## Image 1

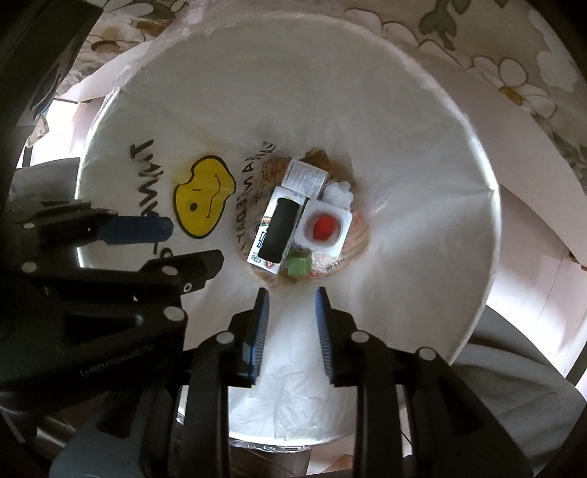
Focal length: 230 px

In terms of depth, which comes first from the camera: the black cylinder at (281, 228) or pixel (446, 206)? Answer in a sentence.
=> Pretty sure it's pixel (446, 206).
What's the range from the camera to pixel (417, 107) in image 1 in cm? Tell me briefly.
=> Roughly 6.8 centimeters from the viewpoint.
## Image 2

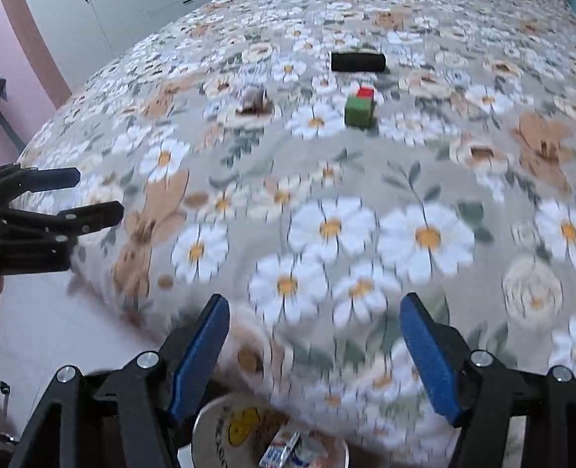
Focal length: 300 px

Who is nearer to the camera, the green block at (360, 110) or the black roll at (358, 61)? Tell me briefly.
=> The green block.
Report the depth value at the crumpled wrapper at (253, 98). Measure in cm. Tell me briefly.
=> Depth: 38.4 centimeters.
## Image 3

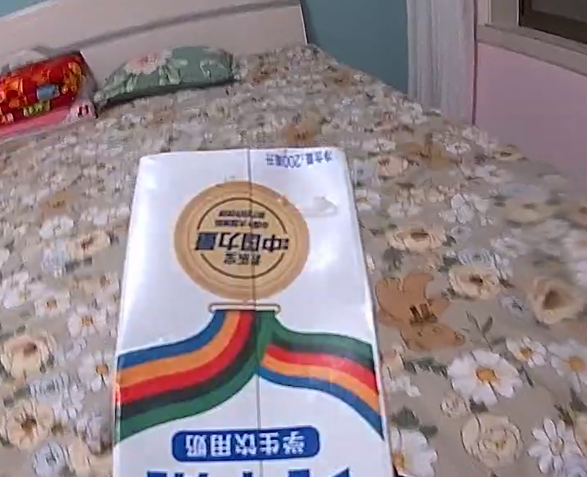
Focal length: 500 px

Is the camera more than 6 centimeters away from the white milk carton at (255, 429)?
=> Yep
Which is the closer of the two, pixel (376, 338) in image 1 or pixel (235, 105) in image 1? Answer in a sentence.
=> Pixel (376, 338) in image 1 is closest.
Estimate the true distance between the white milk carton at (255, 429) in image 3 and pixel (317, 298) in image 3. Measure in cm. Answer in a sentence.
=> It comes to 2.7 centimeters.
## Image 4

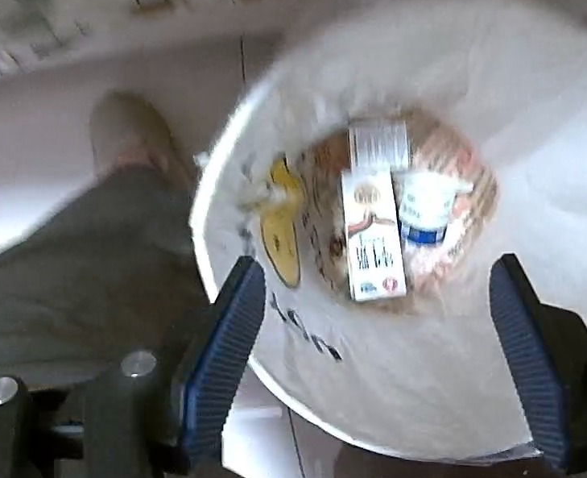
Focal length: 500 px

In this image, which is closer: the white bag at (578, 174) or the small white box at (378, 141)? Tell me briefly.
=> Looks like the white bag.
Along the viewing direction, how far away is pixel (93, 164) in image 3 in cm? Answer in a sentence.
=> I'd say 126.1 centimeters.
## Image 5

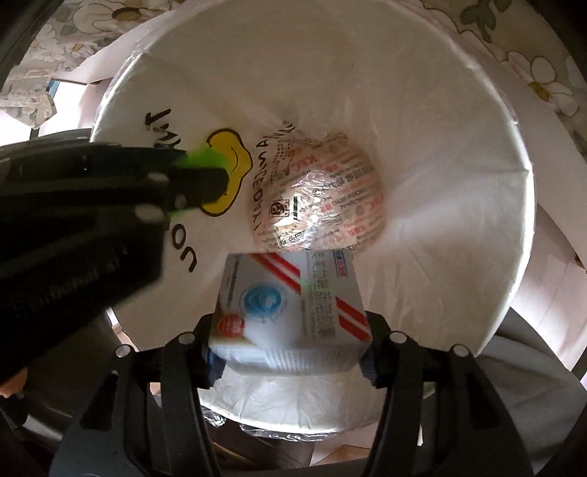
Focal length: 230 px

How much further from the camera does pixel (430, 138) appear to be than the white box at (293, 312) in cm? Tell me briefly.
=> 2.8 centimeters, approximately.
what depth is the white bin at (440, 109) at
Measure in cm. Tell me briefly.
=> 7.7 centimeters.
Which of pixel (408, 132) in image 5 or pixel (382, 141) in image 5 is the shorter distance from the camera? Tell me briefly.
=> Should be pixel (408, 132) in image 5.
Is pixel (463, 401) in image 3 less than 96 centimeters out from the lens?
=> Yep
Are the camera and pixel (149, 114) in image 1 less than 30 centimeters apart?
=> Yep
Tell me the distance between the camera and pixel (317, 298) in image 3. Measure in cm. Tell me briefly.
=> 9.1 centimeters from the camera.
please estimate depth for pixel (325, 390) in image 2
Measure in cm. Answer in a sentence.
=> Pixel (325, 390) in image 2 sits about 21.6 centimeters away.
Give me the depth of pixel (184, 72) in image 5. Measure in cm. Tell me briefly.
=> Depth: 10.0 centimeters.
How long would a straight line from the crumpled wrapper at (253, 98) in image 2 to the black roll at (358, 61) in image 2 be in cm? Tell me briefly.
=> Approximately 17.5 centimeters.
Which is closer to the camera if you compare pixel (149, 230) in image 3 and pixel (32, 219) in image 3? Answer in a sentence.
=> It's pixel (149, 230) in image 3.
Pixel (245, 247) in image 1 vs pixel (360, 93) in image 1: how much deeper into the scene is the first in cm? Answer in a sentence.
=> Pixel (245, 247) in image 1 sits 24.7 centimeters further back.
